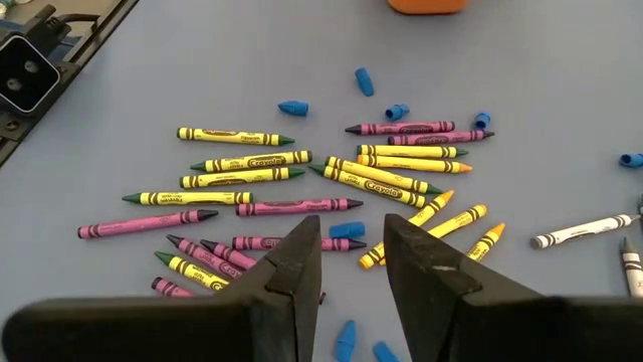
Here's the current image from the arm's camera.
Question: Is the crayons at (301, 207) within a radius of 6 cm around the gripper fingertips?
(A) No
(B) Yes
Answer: A

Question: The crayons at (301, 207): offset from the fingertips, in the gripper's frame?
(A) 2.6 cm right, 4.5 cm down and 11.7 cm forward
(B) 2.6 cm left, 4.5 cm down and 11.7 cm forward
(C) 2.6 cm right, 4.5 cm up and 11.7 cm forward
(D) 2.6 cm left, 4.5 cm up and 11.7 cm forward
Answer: B

